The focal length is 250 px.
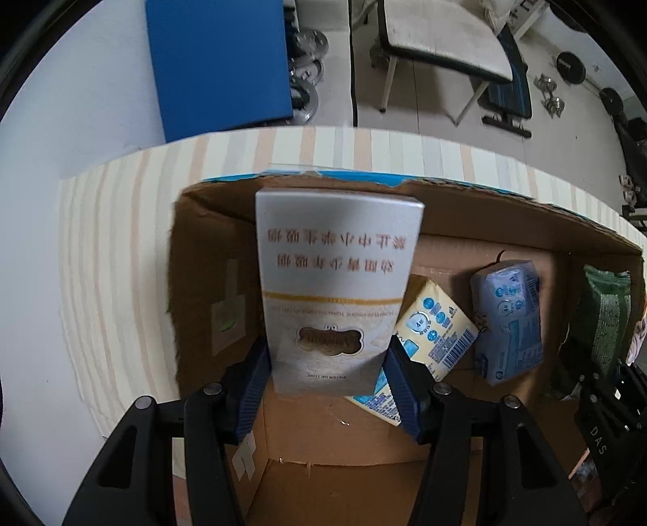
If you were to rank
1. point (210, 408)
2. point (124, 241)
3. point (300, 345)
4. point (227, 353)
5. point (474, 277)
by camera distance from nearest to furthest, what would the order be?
point (210, 408)
point (300, 345)
point (227, 353)
point (474, 277)
point (124, 241)

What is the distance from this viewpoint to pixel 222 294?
0.421ft

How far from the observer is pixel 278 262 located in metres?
0.084

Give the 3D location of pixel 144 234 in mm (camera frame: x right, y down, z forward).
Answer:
(-180, -40, 195)

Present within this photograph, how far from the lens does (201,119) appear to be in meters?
0.399

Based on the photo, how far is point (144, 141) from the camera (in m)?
0.351

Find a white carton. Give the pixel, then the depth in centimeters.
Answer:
(336, 291), 8.8 centimeters

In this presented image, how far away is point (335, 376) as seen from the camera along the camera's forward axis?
4.32 inches

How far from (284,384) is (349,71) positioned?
0.618 m

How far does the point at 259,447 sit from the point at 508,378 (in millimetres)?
226

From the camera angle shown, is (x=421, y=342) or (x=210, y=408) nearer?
(x=210, y=408)

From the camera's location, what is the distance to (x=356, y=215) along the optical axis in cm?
7.4

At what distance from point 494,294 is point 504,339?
3.7 centimetres

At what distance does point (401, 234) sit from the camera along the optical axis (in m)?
0.077

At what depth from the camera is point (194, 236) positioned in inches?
3.85

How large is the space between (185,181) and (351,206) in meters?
0.190

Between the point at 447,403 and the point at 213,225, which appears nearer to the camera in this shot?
the point at 447,403

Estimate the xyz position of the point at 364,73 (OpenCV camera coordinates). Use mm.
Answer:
(166, -855, 792)
